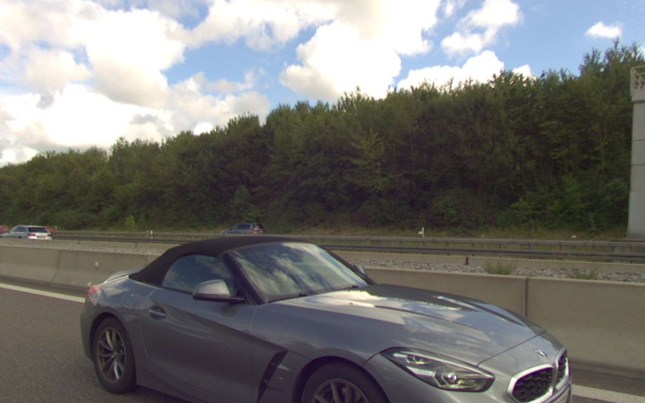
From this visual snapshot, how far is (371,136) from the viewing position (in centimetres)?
5848

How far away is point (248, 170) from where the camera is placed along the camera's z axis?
72.4 m

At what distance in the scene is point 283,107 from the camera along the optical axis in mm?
77495

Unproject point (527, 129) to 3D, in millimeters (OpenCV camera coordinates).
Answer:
(19077, -6560, 53096)

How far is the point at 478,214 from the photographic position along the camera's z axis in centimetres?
4989

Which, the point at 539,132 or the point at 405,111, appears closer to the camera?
the point at 539,132

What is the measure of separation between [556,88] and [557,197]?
29.4 feet

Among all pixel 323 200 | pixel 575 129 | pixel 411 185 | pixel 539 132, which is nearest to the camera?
pixel 575 129

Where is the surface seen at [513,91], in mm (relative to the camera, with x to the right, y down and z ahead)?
(17099, -9628, 51129)

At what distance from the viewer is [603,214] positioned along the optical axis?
44044mm

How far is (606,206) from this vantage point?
4305cm

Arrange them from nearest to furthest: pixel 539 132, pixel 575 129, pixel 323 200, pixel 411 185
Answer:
1. pixel 575 129
2. pixel 539 132
3. pixel 411 185
4. pixel 323 200

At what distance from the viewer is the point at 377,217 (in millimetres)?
57054

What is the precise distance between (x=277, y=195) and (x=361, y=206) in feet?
43.9

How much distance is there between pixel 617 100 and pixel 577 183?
7.03m

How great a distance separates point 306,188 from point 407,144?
39.3 feet

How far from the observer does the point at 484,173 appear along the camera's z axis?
162 ft

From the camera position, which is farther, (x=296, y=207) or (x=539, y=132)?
(x=296, y=207)

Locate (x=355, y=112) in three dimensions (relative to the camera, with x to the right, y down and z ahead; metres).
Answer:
(3.54, -9.31, 60.73)

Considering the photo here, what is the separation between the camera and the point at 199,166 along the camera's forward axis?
7561cm

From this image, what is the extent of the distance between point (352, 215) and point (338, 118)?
1406 cm

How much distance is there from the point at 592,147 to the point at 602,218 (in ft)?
24.4

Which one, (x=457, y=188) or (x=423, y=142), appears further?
(x=423, y=142)
